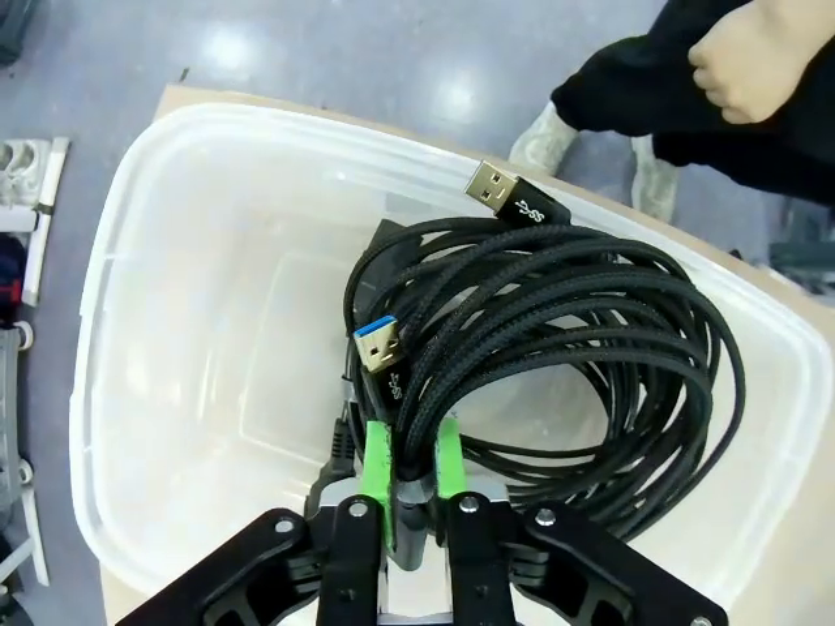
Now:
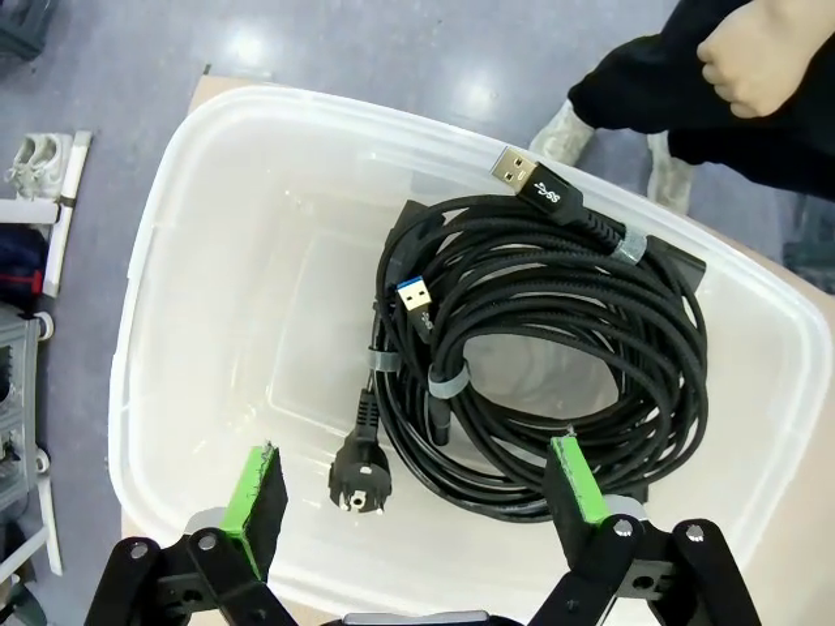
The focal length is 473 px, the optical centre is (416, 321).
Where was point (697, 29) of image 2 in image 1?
[687, 31]
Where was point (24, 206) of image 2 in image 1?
[2, 214]
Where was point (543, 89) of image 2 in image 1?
[526, 90]
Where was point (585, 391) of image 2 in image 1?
[572, 415]
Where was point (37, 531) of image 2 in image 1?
[22, 542]
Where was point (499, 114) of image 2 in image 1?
[480, 116]
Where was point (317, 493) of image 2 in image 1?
hidden
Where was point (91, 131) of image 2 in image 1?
[69, 136]
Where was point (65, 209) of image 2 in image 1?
[44, 216]
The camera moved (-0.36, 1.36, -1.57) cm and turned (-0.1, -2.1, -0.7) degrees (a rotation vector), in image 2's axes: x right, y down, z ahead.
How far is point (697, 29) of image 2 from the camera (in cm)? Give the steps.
Match in image 1: (687, 31)
Lens distortion: too large to triangulate
Estimated depth ≈ 35.5 cm
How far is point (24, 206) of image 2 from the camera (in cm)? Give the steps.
Match in image 1: (2, 214)
Lens distortion: too large to triangulate
Estimated depth ≈ 100.1 cm
